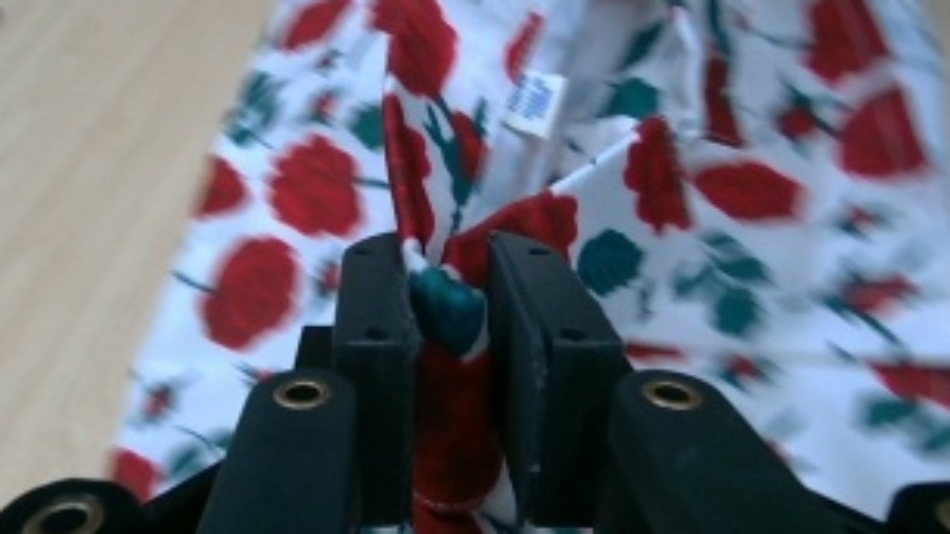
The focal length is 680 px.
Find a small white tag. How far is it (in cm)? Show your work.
Location: (538, 94)
Endpoints: (509, 96), (557, 108)
Apparent span = sqrt((557 - 509)^2 + (108 - 96)^2) = 49 px
True span: about 1.3 cm
Depth = focal length * true span / apparent span = 680 * 1.3 / 49 = 18.0 cm
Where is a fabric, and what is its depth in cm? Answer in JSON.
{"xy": [641, 91], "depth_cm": 19.7}
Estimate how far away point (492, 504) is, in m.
0.123
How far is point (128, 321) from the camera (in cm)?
24.7
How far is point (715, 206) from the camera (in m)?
0.192
